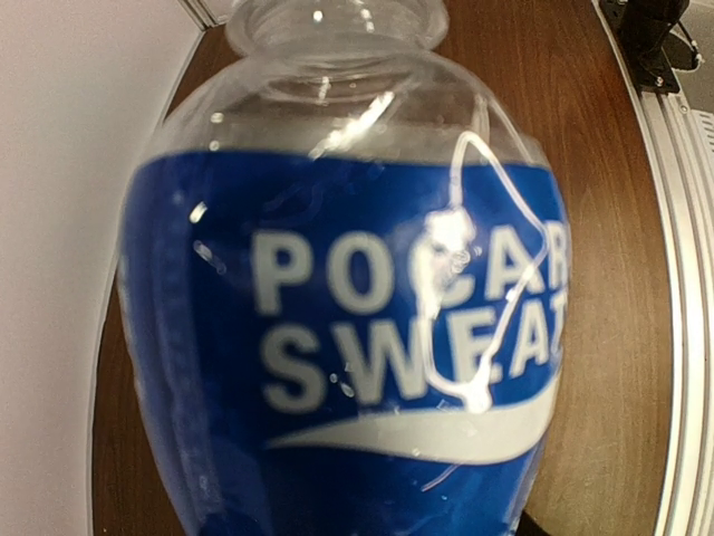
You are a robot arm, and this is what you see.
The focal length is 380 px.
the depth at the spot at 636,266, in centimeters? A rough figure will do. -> Looks like 31 cm.
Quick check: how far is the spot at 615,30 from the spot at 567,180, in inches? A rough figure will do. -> The distance is about 11 in.
